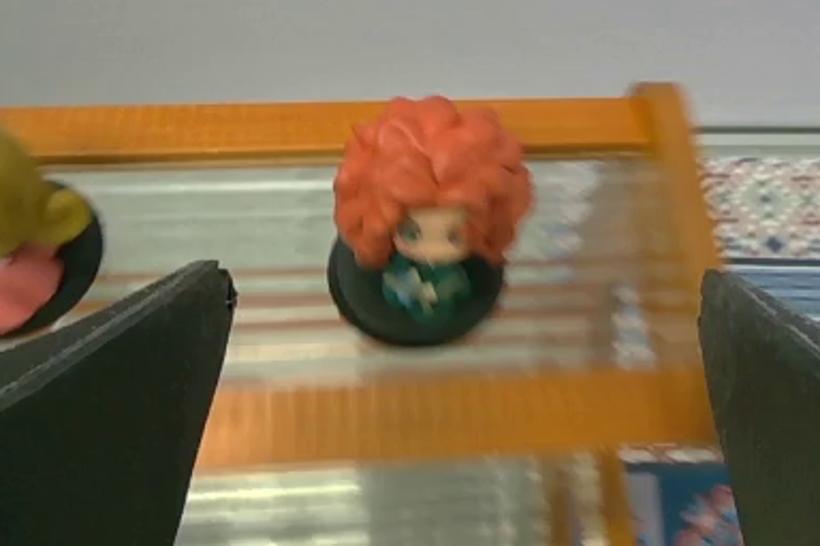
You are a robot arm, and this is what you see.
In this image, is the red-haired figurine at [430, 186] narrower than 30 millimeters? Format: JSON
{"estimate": false}
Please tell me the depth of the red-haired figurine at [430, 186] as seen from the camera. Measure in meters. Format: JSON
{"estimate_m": 0.178}
